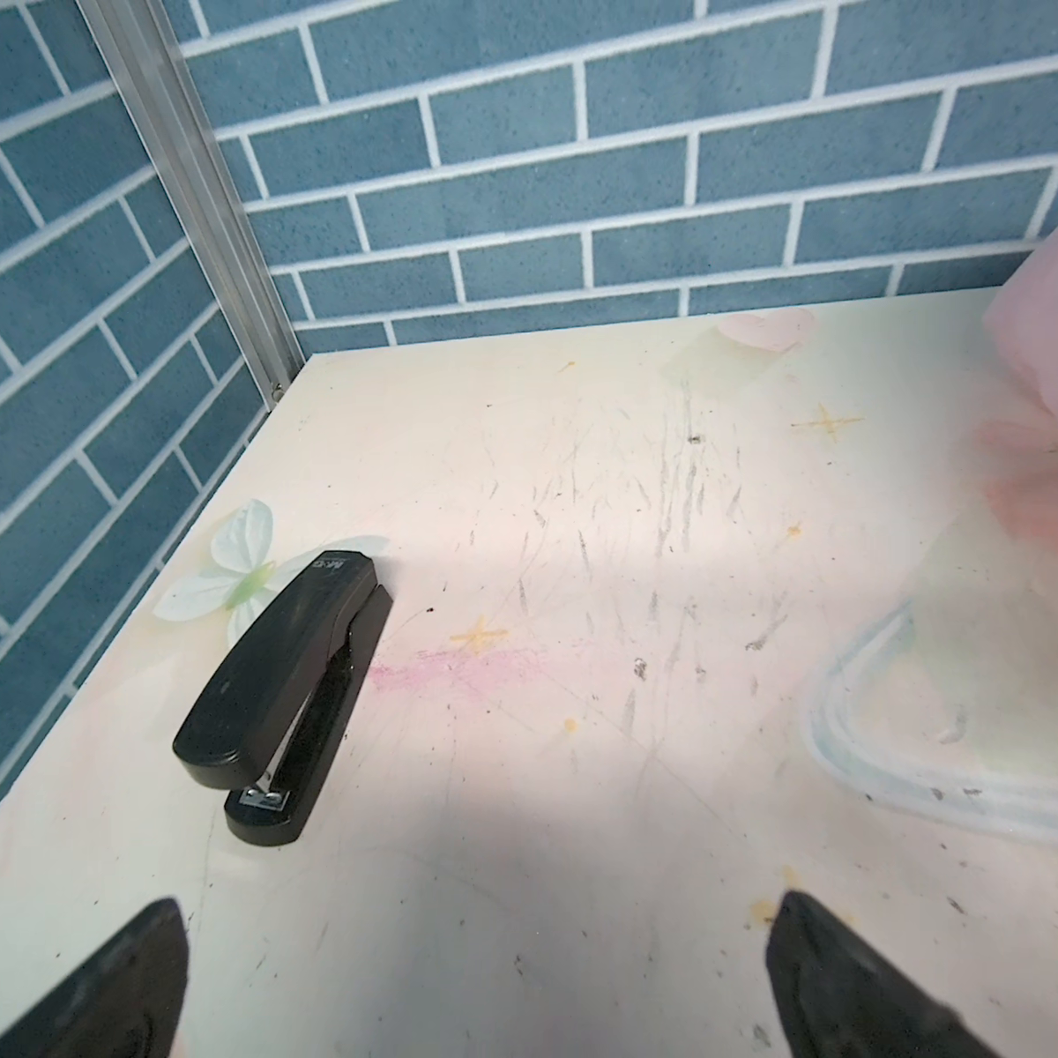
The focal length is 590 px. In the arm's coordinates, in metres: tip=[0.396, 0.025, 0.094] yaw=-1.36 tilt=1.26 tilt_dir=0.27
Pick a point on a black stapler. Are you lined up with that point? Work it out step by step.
Black stapler: pixel (289, 688)
Spot straight below the gripper: (524, 1042)
Gap right in the picture ≈ -0.069 m
Gap up in the picture ≈ 0.085 m
Picture right, in the arm's axes = (cos(yaw), sin(yaw)) = (cos(-1.36), sin(-1.36)) = (0.209, -0.978)
Picture up, in the arm's axes = (-sin(yaw), cos(yaw)) = (0.978, 0.209)
Move = gap right × picture right + gap up × picture up = -0.069 × (0.209, -0.978) + 0.085 × (0.978, 0.209) = (0.069, 0.085) m
New position = tip + move = (0.396, 0.025) + (0.069, 0.085) = (0.465, 0.110) m
Distance to move = √(0.069² + 0.085²) = 0.109 m
Lined up (within 0.02 m)? 0.109 ≥ 0.02, so no
